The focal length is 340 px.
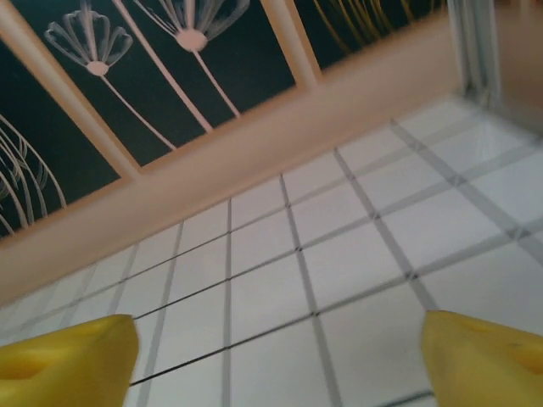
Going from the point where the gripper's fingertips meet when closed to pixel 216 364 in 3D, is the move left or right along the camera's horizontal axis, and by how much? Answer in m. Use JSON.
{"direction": "left", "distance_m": 0.057}

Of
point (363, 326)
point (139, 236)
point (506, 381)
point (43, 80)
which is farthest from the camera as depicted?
point (139, 236)

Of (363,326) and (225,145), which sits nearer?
(363,326)

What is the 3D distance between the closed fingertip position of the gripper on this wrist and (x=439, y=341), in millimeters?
41

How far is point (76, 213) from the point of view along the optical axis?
63.7 centimetres

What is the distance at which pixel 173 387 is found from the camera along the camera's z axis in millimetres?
338

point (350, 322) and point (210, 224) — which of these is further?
point (210, 224)

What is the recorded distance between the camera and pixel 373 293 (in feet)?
1.044

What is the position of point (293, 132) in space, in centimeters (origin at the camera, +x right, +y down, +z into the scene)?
(3.8, -12.9, 58.3)

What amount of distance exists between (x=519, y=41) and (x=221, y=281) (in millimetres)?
509

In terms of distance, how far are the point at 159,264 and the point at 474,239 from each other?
0.436 metres

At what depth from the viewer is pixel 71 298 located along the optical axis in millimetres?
578

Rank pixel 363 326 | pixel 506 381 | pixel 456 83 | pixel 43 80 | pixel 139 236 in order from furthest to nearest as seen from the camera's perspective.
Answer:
pixel 139 236
pixel 456 83
pixel 43 80
pixel 363 326
pixel 506 381

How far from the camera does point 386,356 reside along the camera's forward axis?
0.269m

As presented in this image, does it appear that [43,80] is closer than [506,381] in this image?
No

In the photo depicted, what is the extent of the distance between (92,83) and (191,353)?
1.400ft

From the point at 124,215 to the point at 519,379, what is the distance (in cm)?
67.4

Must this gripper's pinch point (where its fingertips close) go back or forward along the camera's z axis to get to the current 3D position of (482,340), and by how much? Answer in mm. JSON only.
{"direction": "back", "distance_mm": 22}

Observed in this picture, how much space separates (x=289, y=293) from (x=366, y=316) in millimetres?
92

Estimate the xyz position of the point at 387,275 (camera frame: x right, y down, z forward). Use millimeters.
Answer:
(114, 67, 327)

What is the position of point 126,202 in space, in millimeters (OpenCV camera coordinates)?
(-273, -9, 632)

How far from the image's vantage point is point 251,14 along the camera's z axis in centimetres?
48.2

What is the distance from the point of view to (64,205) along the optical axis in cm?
62.6

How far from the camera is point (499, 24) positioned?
0.466 m

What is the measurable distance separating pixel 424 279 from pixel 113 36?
517 millimetres

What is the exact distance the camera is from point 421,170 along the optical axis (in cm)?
42.2

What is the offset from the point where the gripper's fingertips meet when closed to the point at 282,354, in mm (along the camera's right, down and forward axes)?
(9, 103, 219)
